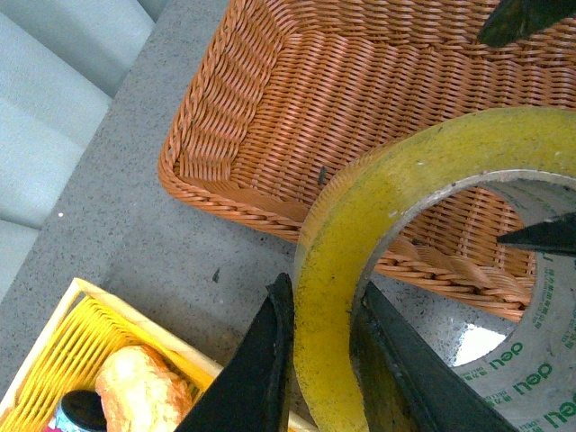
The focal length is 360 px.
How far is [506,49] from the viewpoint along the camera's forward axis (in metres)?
0.283

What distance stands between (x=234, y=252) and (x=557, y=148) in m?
0.256

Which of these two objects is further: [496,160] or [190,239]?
[190,239]

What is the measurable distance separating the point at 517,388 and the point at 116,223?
1.124 feet

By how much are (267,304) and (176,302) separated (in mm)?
248

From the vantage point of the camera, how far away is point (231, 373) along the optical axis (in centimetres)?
6.4

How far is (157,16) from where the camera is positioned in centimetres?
44.1

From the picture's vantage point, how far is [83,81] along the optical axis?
0.373 meters

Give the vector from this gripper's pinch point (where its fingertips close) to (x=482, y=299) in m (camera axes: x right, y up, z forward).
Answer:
(0.101, -0.026, 0.102)

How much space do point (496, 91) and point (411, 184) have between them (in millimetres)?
261

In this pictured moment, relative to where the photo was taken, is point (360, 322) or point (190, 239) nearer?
point (360, 322)

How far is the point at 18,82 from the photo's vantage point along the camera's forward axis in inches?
12.37

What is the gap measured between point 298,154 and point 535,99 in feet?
0.620

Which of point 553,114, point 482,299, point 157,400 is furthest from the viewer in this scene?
point 157,400

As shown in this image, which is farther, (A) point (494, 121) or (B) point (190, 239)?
(B) point (190, 239)

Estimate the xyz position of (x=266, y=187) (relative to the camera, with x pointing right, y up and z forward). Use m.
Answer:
(-0.018, 0.029, 0.310)

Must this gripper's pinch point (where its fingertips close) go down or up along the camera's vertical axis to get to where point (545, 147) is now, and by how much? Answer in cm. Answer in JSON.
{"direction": "up", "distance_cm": 3.6}

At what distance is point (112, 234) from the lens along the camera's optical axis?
0.350m

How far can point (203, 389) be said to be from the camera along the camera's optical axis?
25.6 cm

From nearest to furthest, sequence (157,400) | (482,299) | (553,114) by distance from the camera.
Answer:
(553,114) → (482,299) → (157,400)

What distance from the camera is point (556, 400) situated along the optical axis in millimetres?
108

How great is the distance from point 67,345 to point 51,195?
185 millimetres

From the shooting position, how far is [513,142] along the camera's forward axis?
0.082 meters

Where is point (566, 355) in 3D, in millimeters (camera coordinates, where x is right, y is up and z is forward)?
(88, -42, 112)

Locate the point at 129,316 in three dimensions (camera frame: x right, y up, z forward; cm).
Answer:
(-10.8, -6.5, 24.5)

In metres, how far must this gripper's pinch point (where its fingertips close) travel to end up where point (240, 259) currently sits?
0.211

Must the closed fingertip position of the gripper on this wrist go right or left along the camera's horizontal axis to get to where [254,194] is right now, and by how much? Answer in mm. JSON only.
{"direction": "left", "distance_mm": 38}
